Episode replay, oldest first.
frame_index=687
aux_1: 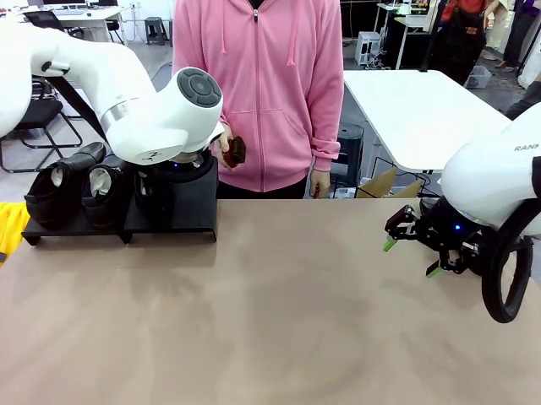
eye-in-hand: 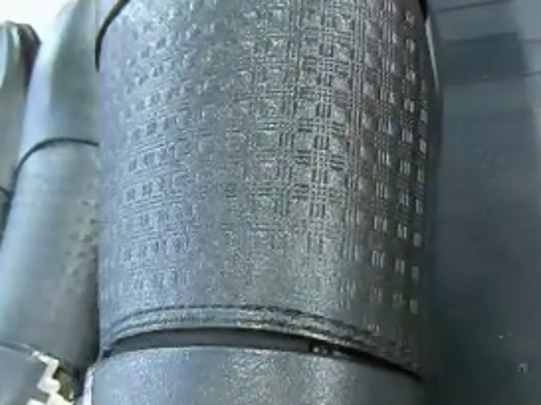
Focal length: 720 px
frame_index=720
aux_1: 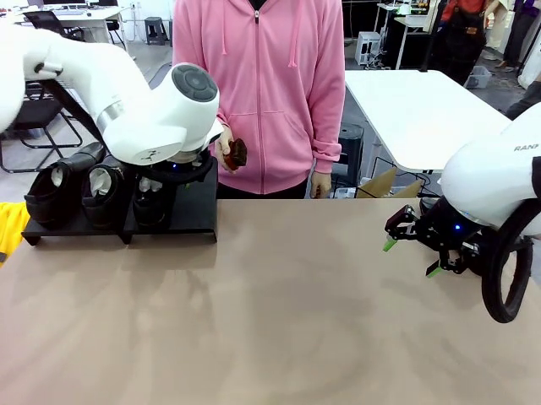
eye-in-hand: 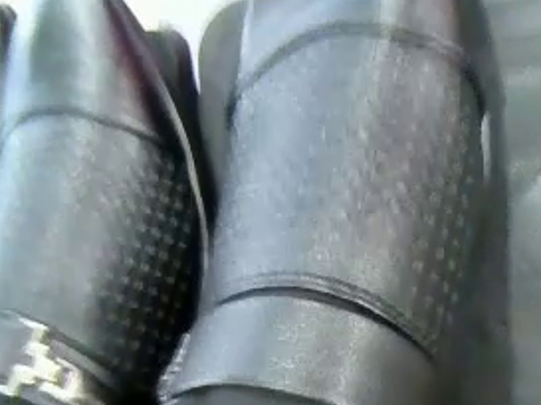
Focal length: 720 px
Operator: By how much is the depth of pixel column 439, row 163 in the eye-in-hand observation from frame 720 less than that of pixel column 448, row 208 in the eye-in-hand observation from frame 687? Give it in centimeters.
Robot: 3.9 cm
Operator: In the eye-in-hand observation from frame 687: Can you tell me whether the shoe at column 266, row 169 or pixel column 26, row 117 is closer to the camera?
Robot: the shoe at column 266, row 169
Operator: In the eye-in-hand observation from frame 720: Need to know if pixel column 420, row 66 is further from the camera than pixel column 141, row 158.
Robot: no
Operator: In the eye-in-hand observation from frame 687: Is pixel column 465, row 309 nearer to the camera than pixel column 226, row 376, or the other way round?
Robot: pixel column 226, row 376
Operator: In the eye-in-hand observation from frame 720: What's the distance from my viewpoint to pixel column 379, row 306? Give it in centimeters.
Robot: 15.7 cm
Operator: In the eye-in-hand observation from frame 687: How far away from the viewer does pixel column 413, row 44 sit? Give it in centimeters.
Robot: 13.0 cm
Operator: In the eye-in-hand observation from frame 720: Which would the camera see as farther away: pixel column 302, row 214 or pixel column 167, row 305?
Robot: pixel column 167, row 305
